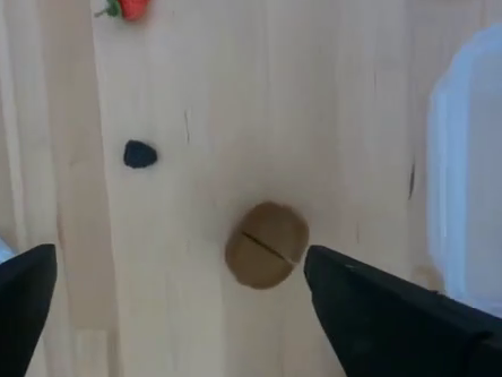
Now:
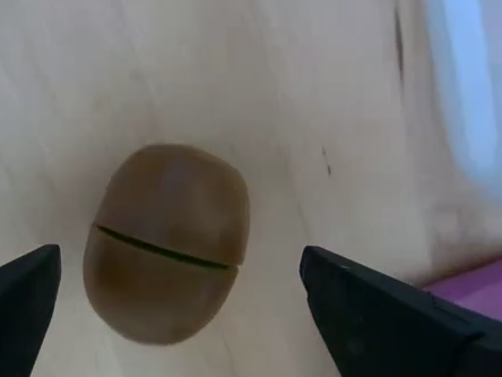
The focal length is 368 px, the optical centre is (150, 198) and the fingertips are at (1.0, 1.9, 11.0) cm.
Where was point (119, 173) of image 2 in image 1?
[253, 210]
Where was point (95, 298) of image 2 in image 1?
[230, 258]
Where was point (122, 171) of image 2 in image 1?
[255, 209]
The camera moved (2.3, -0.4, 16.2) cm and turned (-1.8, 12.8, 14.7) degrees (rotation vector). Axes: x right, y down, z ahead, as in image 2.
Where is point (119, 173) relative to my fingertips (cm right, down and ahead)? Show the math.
Same point in image 1: (253, 210)
Lens distortion: small
Corrected for the turn = (253, 210) rotated by (1.8, -12.8, -14.7) degrees = (167, 183)
Shift in x = 167 - 119 = 48 px
Pixels from centre = 167 - 150 = 17 px
Depth = (focal length * move right - pixels from centre * move ahead) / shift = (368 * 2.3 - 17 * 16.2) / 48 = (846.4 - 275.4) / 48 = 571 / 48 = 11.9 cm
Right of the camera = (x - centre x) * depth / focal length = (119 - 150) * 11.9 / 368 = -1.0 cm
Down from the camera = (y - centre y) * depth / focal length = (173 - 198) * 11.9 / 368 = -0.8 cm
From the fingertips = (right, down, depth) - fingertips = (-1.0, -0.8, 11.9) - (1.0, 1.9, 11.0) = (-2.0, -2.7, 0.9) cm
Would the fingertips close on that exact spot? no
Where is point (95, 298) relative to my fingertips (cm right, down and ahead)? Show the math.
Same point in image 1: (230, 258)
Lens distortion: small
Corrected for the turn = (230, 258) rotated by (1.8, -12.8, -14.7) degrees = (158, 234)
Shift in y = 234 - 298 = -64 px
Pixels from centre = 234 - 198 = 36 px
Depth = (focal length * move down - pixels from centre * move ahead) / shift = (368 * (-0.4) - 36 * 16.2) / (-64) = (-147.2 - 583.2) / (-64) = -730.4 / (-64) = 11.4 cm
Right of the camera = (x - centre x) * depth / focal length = (95 - 150) * 11.4 / 368 = -1.7 cm
Down from the camera = (y - centre y) * depth / focal length = (298 - 198) * 11.4 / 368 = 3.1 cm
From the fingertips = (right, down, depth) - fingertips = (-1.7, 3.1, 11.4) - (1.0, 1.9, 11.0) = (-2.7, 1.2, 0.4) cm
Would the fingertips close on that exact spot? maybe
